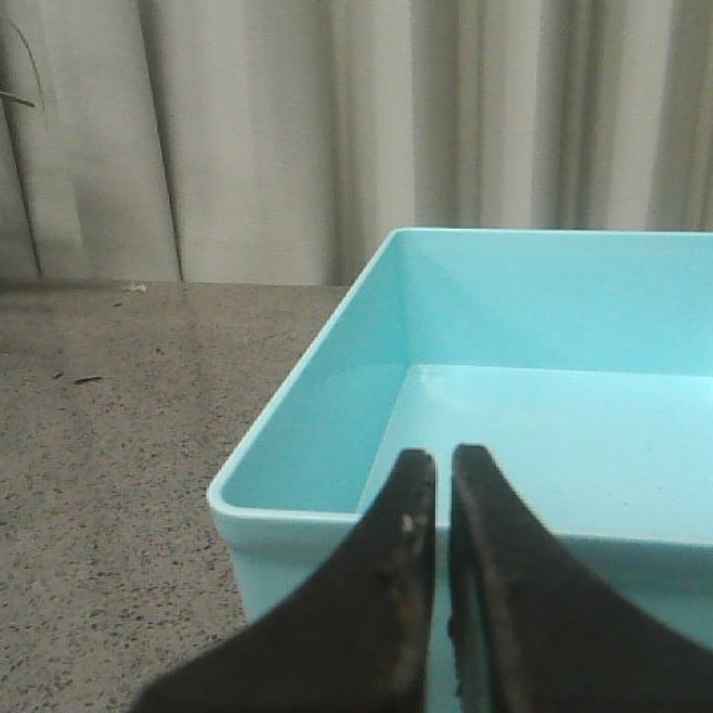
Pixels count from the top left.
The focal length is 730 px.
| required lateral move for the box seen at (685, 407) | right |
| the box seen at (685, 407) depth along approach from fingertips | 31.2 cm |
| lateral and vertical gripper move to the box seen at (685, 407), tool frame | right 15.7 cm, down 13.6 cm |
